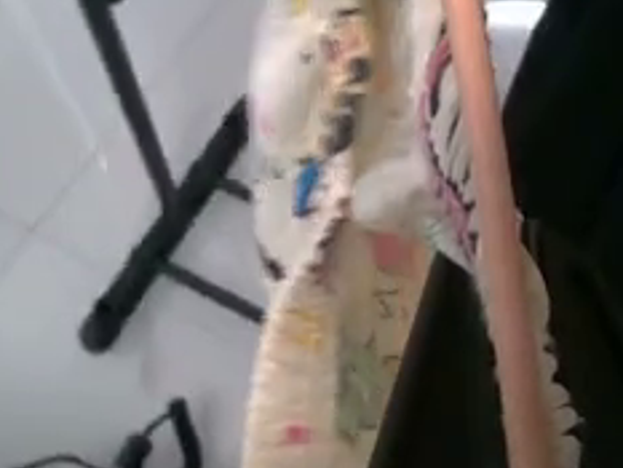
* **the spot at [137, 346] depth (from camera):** 45.6 in
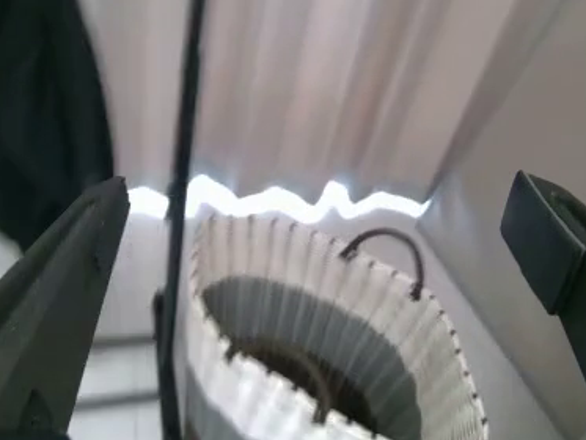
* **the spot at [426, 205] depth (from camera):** 66.2 in
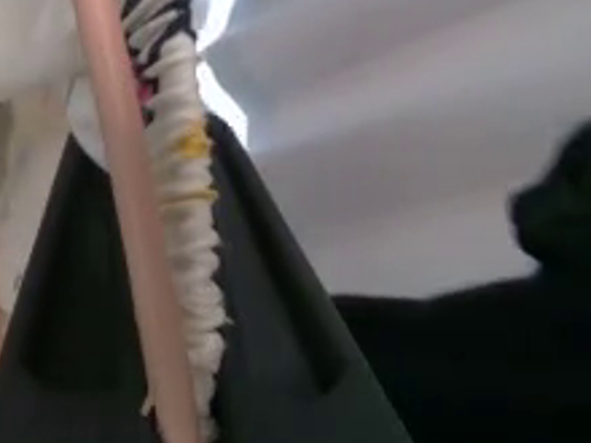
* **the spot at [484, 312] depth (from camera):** 24.4 in
